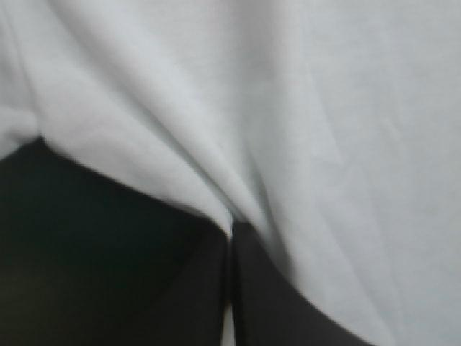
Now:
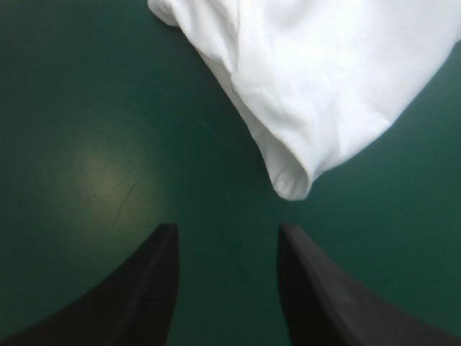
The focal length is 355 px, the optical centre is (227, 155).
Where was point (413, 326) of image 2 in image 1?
on the gripper
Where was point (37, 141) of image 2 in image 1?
out of view
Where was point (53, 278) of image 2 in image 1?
out of view
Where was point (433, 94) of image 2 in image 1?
out of view
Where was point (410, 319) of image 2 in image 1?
on the gripper
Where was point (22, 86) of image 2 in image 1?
out of view
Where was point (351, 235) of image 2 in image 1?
out of view
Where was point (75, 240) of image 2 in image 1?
out of view
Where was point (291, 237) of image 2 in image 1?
on the gripper
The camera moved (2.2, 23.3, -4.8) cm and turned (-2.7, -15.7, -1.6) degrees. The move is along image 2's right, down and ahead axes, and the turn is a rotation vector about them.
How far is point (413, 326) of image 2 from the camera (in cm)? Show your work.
In image 1: it moves with the camera, so can't triangulate
Depth ≈ 6.4 cm
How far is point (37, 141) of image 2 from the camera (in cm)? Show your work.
In image 1: out of view, so can't triangulate
Depth ≈ 21.3 cm
